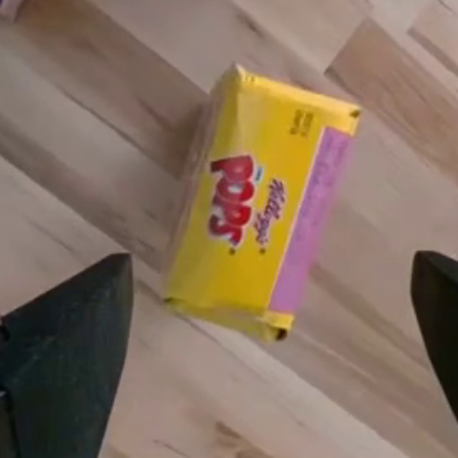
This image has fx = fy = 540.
Operator: check: width of the yellow box < 6 cm? Reply YES or NO.
Robot: YES
Operator: What's your best estimate of how long the yellow box is (cm)? Digits only.
Robot: 7
